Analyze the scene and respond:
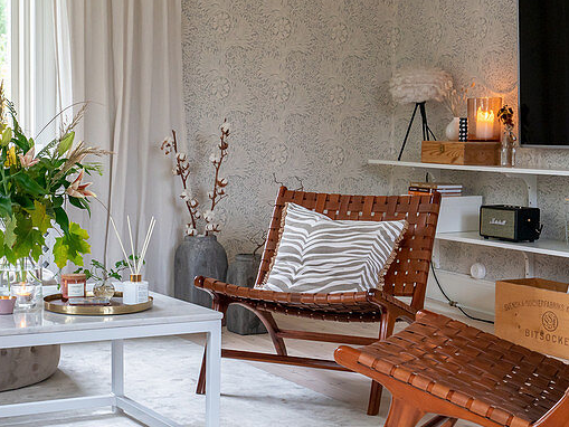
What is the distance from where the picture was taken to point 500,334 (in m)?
4.80

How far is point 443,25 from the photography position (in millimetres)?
5718

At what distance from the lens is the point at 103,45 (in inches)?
200

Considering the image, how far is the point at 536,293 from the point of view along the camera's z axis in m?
4.61

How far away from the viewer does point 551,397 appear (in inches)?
100

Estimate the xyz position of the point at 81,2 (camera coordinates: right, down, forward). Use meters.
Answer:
(-1.00, -1.04, 5.02)

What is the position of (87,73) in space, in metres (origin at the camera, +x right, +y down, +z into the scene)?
(-0.98, -0.70, 5.08)

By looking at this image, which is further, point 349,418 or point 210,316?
point 349,418

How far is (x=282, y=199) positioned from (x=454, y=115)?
1.77m

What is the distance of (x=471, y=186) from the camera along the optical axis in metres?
5.62

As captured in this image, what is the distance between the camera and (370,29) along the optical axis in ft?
19.6

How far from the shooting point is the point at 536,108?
199 inches

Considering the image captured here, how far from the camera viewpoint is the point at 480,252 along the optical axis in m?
5.58

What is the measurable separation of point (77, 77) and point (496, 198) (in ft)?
7.40

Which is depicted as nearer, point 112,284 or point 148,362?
point 112,284

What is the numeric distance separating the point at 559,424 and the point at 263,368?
2112mm

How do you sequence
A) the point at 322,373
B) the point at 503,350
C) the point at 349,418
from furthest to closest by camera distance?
the point at 322,373 > the point at 349,418 > the point at 503,350

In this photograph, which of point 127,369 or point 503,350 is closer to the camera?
point 503,350

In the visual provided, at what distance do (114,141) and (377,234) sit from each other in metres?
1.79

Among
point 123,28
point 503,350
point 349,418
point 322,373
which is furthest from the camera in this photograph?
point 123,28

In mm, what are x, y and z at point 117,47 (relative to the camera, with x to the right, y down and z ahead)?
(-836, -833, 5130)

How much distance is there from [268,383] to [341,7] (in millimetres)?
2670

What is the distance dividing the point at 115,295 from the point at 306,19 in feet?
10.2
